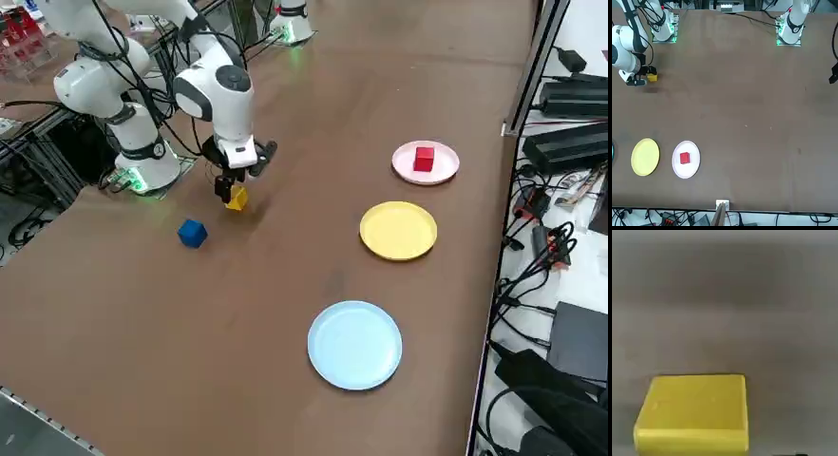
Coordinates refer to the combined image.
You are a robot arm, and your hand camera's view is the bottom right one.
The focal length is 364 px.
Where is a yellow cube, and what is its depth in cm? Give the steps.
Location: (694, 443)
Opposite edges: (634, 443), (748, 443)
Size in the image = 748 - 634 = 114 px
Actual size ≈ 4.8 cm
Depth = focal length * actual size / size in the image = 364 * 4.8 / 114 = 15.3 cm
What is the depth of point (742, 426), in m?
0.15
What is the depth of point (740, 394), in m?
0.17
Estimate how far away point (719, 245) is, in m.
0.17
